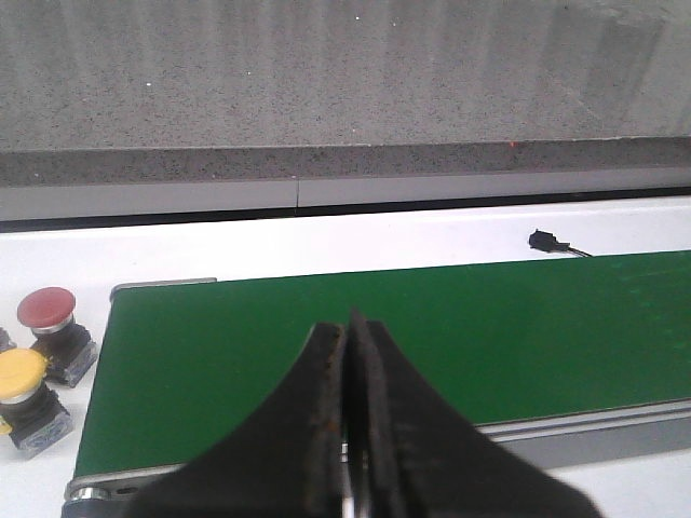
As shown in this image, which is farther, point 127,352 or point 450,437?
point 127,352

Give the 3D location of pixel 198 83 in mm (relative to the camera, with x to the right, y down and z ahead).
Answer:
(-179, -183, 644)

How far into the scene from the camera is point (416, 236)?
597mm

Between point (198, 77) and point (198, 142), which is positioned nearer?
point (198, 142)

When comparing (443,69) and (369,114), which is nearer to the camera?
(369,114)

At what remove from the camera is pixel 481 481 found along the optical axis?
0.058 m

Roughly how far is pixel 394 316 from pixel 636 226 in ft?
1.281

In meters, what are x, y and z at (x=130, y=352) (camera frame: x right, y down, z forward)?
(-0.148, 0.080, 0.365)

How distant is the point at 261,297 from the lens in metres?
0.414

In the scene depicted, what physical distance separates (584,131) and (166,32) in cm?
57.7

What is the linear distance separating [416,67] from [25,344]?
563 mm

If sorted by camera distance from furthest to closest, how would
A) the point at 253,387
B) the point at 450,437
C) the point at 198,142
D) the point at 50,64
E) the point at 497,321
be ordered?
the point at 50,64
the point at 198,142
the point at 497,321
the point at 253,387
the point at 450,437

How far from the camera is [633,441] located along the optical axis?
384 millimetres

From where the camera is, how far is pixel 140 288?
0.411 m

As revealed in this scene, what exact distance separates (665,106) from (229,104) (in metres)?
0.546

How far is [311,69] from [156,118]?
224 mm

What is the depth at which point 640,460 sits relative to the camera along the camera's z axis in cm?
40.1

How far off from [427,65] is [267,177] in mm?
315

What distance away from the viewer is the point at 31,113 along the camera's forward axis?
1.830 ft

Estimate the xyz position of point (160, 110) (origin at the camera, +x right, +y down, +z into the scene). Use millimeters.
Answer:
(-204, -137, 584)

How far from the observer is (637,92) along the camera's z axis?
0.710 meters

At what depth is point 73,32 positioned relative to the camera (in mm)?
739

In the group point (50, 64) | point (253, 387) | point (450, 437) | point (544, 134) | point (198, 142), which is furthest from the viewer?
point (50, 64)
